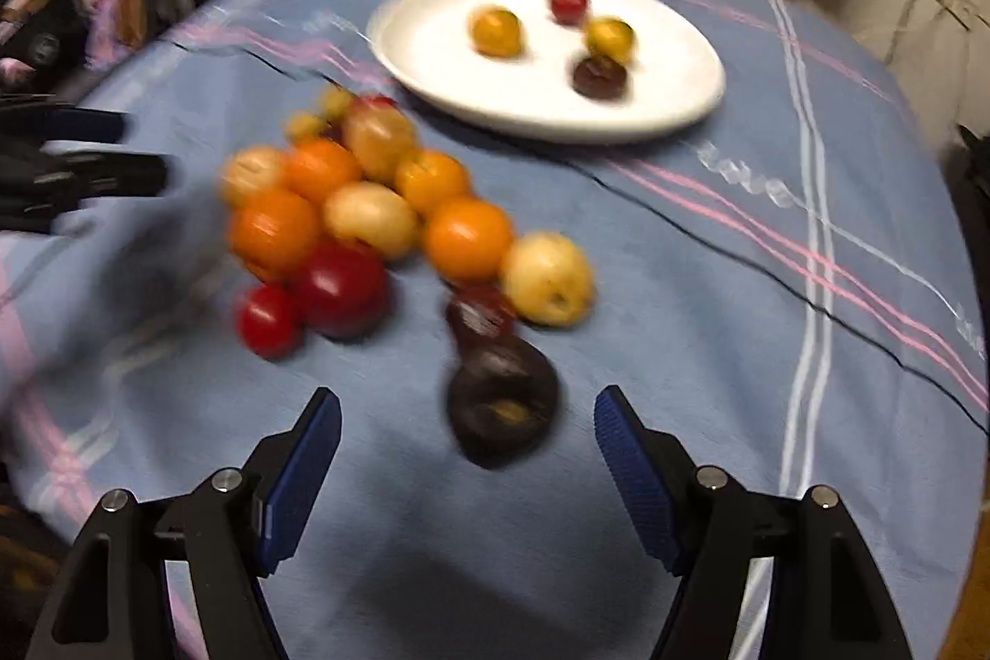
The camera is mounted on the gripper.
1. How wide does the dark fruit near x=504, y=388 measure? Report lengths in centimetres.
4.2 centimetres
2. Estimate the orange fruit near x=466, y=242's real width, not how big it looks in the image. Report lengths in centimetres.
3.6 centimetres
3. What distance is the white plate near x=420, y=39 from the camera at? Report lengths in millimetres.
292 millimetres
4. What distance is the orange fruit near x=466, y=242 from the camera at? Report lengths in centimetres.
17.4 centimetres
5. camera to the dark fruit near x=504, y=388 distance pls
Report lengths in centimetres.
14.3 centimetres
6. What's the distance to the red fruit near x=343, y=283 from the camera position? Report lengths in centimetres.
16.2 centimetres
